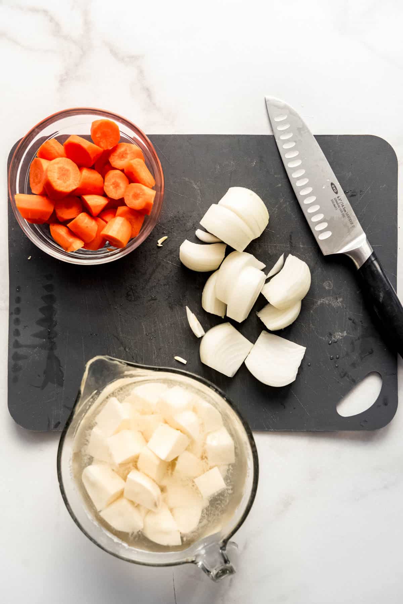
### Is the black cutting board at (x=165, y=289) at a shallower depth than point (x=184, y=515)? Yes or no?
no

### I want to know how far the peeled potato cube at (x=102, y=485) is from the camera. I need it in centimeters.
~54.9cm

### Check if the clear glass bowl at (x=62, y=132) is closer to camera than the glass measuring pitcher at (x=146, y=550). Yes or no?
no

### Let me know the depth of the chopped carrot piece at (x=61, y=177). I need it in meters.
~0.619m

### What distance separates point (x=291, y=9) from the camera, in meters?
~0.690m

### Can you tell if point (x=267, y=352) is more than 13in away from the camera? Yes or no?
yes

